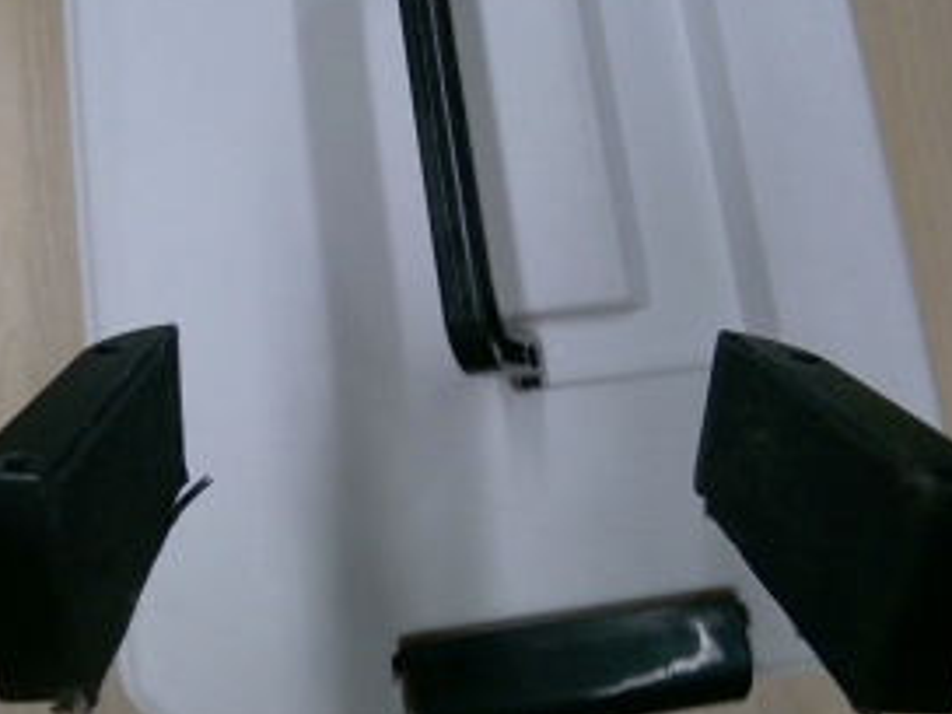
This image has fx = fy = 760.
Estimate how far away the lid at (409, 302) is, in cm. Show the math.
Actual size ~ 18.4 cm
Edge pixels: (94, 323), (907, 269)
Size in the image = sqrt((907 - 94)**2 + (323 - 269)**2) = 815 px
Distance from the camera = focal length * actual size / size in the image = 760 * 18.4 / 815 = 17.2 cm
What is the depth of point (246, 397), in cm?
15.3
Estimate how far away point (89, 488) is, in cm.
7.2
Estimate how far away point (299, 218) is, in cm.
16.1
